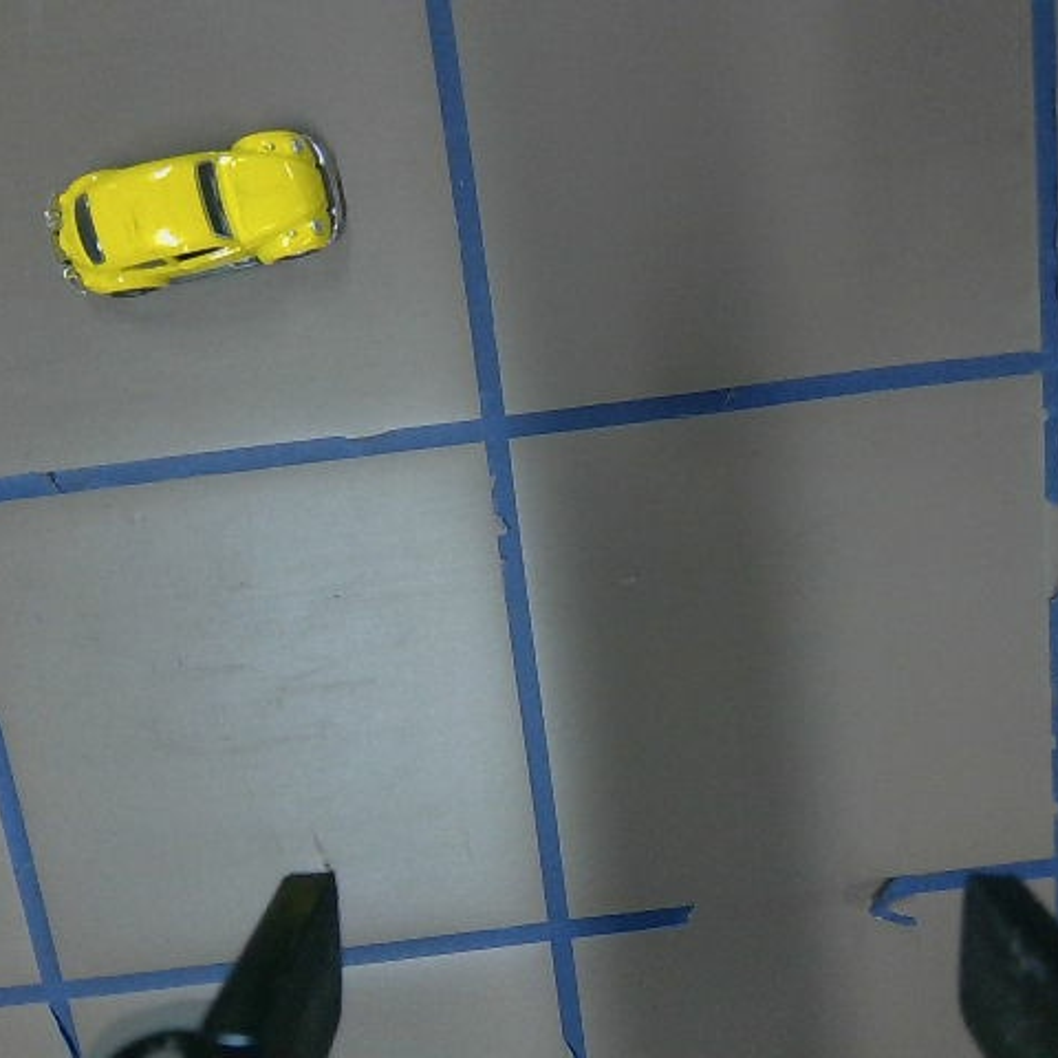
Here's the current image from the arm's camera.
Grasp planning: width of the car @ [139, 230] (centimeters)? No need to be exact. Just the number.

4

